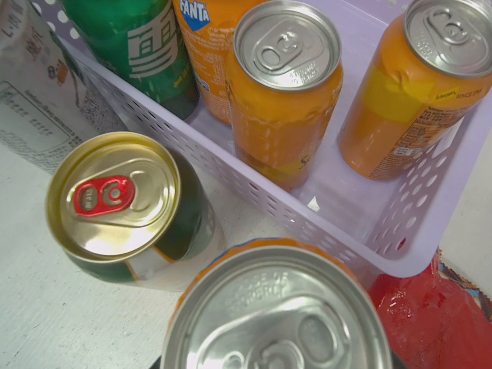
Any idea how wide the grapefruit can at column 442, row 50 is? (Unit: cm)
Something like 6.3 cm.
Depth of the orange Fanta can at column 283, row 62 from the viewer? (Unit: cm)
13.6 cm from the camera.
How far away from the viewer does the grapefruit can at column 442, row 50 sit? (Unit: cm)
Roughly 14.2 cm from the viewpoint.
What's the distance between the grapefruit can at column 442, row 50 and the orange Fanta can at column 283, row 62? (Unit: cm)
I'd say 8.1 cm.
